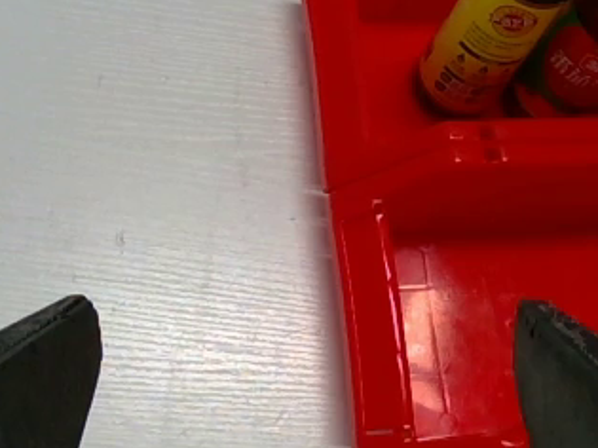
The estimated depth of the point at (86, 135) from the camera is 34.5 cm.
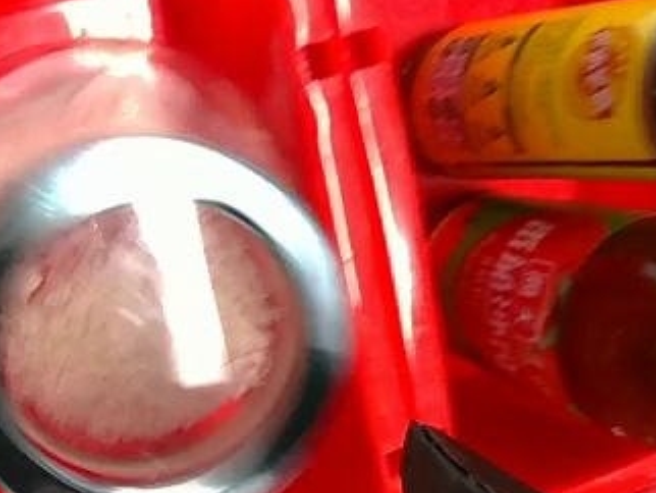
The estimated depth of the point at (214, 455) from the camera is 12.8 cm.
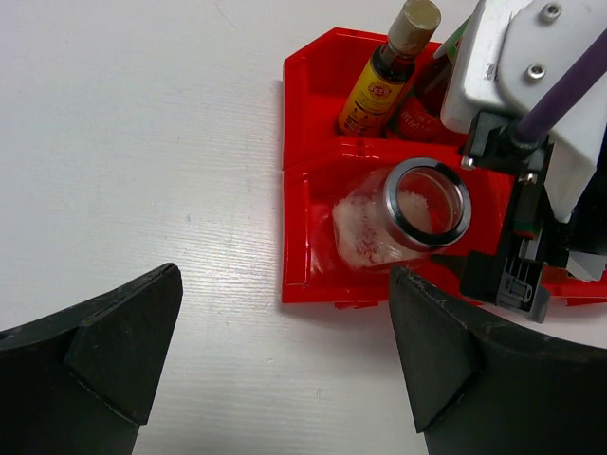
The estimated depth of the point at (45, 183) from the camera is 31.9 cm.
